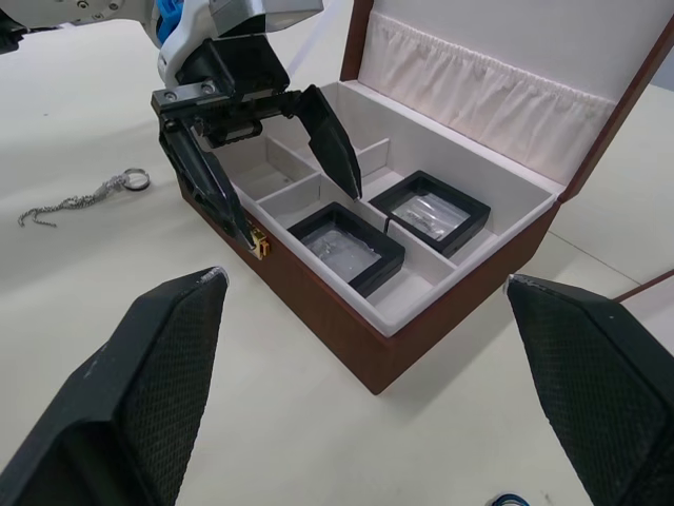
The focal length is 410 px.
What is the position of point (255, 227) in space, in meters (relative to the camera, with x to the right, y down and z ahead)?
(-0.048, -0.014, 0.244)

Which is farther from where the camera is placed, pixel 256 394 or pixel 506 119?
pixel 506 119

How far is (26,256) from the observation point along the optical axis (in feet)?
0.934

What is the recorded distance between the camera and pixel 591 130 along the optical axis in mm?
262

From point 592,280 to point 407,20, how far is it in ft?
0.820

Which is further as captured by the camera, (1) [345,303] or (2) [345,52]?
(2) [345,52]

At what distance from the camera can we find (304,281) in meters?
0.228

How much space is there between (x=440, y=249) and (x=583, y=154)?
114 mm

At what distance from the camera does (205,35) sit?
20.7cm

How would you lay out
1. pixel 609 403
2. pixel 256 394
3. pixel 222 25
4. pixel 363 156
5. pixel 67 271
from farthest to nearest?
1. pixel 363 156
2. pixel 67 271
3. pixel 256 394
4. pixel 222 25
5. pixel 609 403

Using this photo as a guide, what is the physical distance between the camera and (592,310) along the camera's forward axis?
7.3 centimetres

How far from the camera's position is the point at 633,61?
0.238 m

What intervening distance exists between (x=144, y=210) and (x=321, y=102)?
0.171 metres

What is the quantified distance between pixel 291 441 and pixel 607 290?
0.244m

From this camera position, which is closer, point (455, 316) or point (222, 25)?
point (222, 25)

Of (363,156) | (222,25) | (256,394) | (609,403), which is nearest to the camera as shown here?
(609,403)

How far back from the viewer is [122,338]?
0.066 m

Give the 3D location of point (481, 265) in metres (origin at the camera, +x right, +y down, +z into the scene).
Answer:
(0.081, 0.008, 0.229)

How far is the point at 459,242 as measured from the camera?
0.951ft

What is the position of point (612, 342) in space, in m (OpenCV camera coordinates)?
(0.045, 0.015, 0.067)

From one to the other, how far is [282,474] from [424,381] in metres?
0.092

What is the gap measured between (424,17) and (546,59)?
4.09 inches

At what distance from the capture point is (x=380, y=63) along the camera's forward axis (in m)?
0.362
